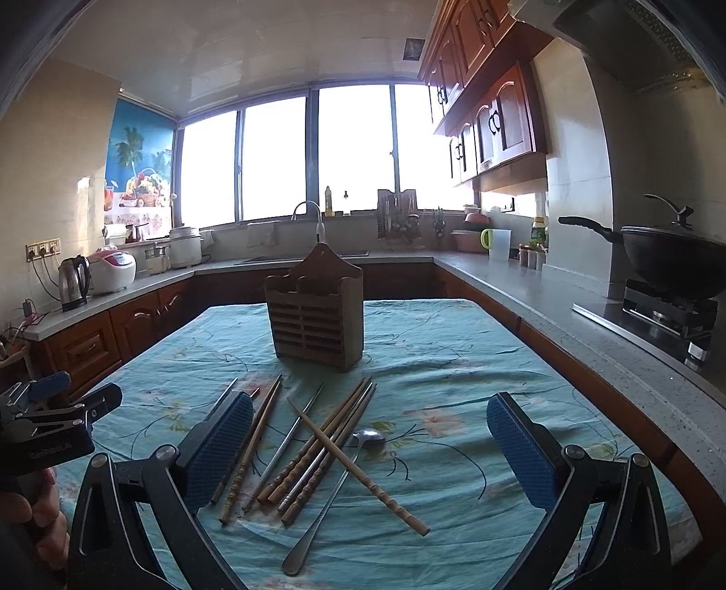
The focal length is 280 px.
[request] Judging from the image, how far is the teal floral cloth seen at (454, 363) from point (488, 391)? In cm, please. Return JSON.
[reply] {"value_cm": 8.8}
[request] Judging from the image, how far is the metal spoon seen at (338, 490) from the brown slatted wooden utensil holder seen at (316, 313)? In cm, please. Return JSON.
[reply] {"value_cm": 25.6}
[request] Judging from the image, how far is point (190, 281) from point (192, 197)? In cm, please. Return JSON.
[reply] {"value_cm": 115.5}
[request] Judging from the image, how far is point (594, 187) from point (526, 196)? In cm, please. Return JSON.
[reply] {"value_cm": 85.3}
